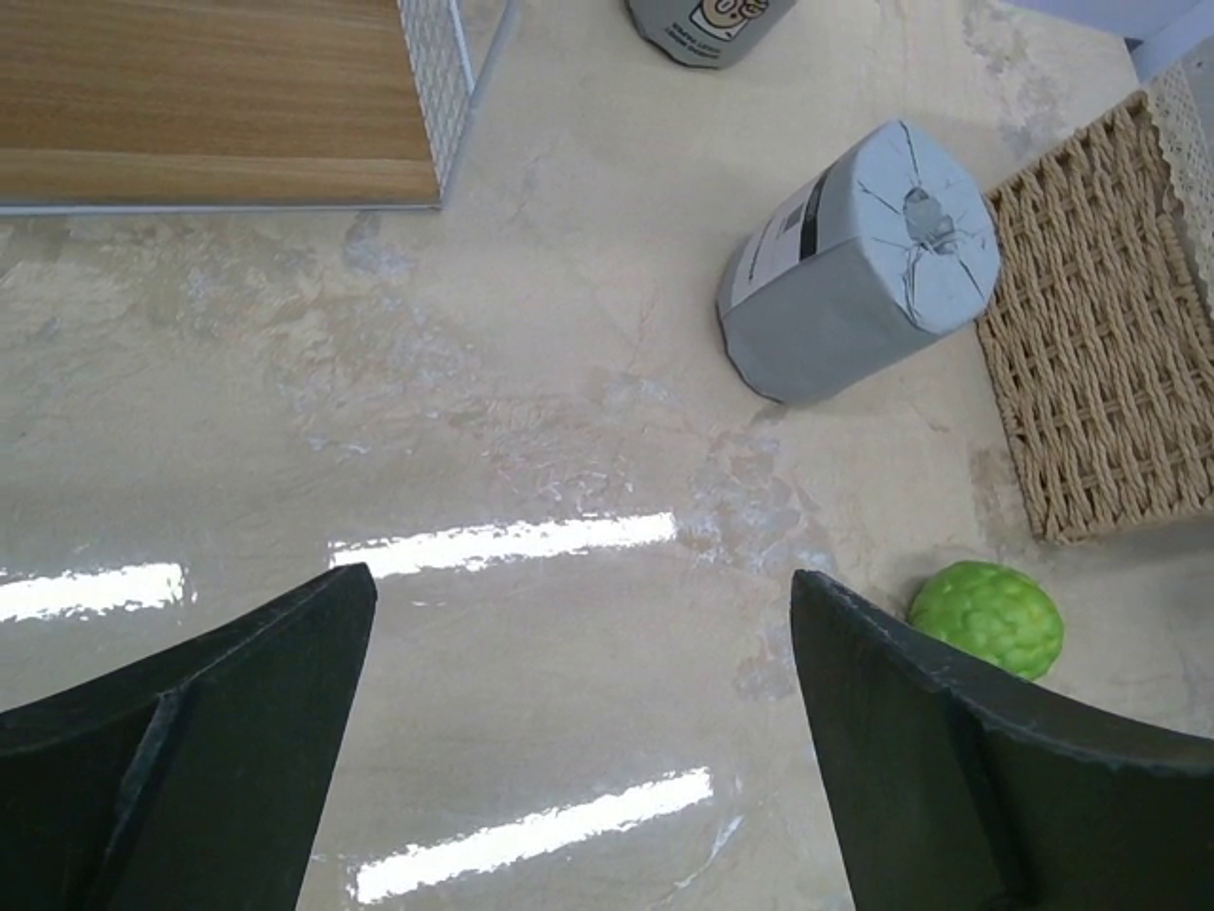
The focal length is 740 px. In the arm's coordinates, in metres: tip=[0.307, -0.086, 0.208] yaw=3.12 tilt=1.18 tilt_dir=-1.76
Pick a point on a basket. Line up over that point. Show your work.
Basket: at (1110, 342)
Where the gripper would land: (421, 642)
Offset right in the picture ≈ 0.383 m
Offset up in the picture ≈ 0.183 m
Picture right, in the arm's axes = (cos(yaw), sin(yaw)) = (cos(3.12), sin(3.12)) = (-1.000, 0.022)
Picture up, in the arm's axes = (-sin(yaw), cos(yaw)) = (-0.022, -1.000)
Move = offset right × picture right + offset up × picture up = 0.383 × (-1.000, 0.022) + 0.183 × (-0.022, -1.000) = (-0.387, -0.175) m
Goal = tip + move = (0.307, -0.086) + (-0.387, -0.175) = (-0.080, -0.261) m
Length of the move = √((-0.387)² + (-0.175)²) = 0.425 m
Lined up before the move (within 0.02 m)? 0.425 ≥ 0.02, so no
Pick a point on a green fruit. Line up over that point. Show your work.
Green fruit: at (987, 615)
Where the gripper would land: (421, 642)
Offset right in the picture ≈ 0.280 m
Offset up in the picture ≈ 0.018 m
Picture right, in the arm's axes = (cos(yaw), sin(yaw)) = (cos(3.12), sin(3.12)) = (-1.000, 0.022)
Picture up, in the arm's axes = (-sin(yaw), cos(yaw)) = (-0.022, -1.000)
Move = offset right × picture right + offset up × picture up = 0.280 × (-1.000, 0.022) + 0.018 × (-0.022, -1.000) = (-0.280, -0.012) m
Goal = tip + move = (0.307, -0.086) + (-0.280, -0.012) = (0.027, -0.098) m
Length of the move = √((-0.280)² + (-0.012)²) = 0.280 m
Lined up before the move (within 0.02 m)? 0.280 ≥ 0.02, so no
